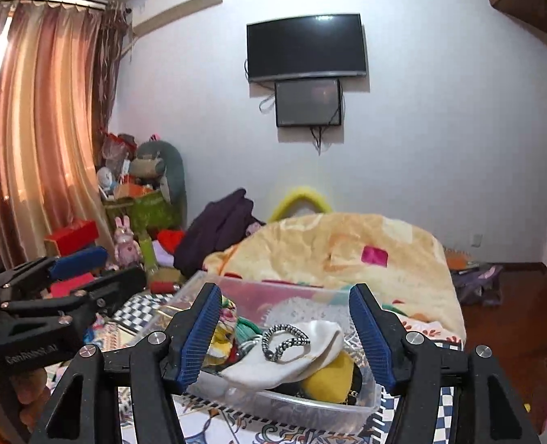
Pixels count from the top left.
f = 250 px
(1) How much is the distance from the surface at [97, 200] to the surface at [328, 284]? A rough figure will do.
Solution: Roughly 1.7 m in a straight line.
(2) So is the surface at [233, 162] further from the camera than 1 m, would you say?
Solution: Yes
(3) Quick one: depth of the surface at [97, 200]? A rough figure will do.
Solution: Maybe 1.5 m.
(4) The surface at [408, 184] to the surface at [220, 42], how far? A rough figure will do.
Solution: Estimated: 1.6 m.
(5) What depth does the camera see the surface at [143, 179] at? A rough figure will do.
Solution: 1.7 m, roughly.
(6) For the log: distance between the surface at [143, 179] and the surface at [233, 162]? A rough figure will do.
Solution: That's roughly 0.7 m.
